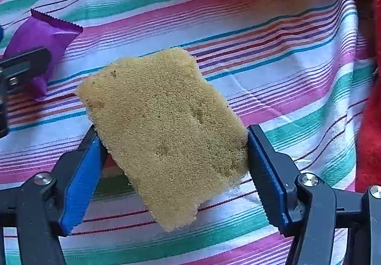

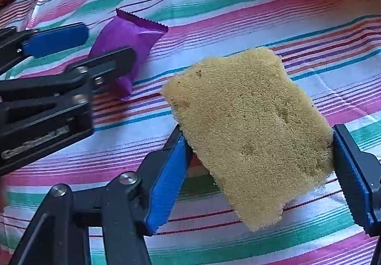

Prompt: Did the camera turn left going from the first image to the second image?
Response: yes

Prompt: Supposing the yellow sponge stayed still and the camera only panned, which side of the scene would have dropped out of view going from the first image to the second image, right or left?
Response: right

